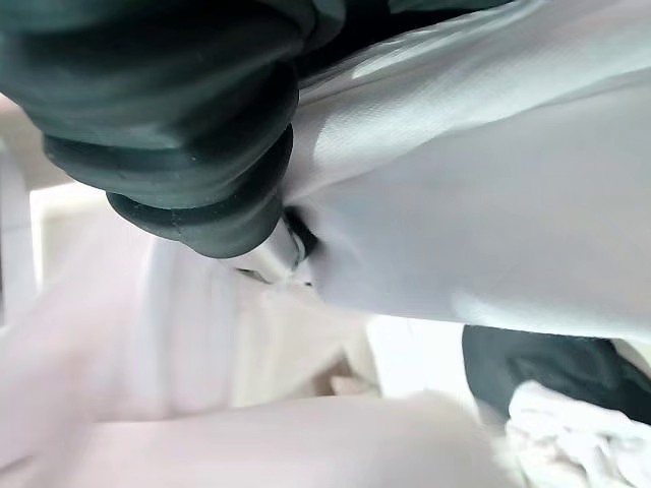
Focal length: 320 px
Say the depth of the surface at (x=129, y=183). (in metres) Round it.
0.07 metres
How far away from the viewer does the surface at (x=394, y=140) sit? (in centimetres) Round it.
7 centimetres
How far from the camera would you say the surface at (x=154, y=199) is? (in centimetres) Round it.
7 centimetres
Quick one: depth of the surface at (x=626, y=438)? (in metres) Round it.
0.35 metres
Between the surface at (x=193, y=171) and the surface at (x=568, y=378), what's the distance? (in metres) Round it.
0.52 metres
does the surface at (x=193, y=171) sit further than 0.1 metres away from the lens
No
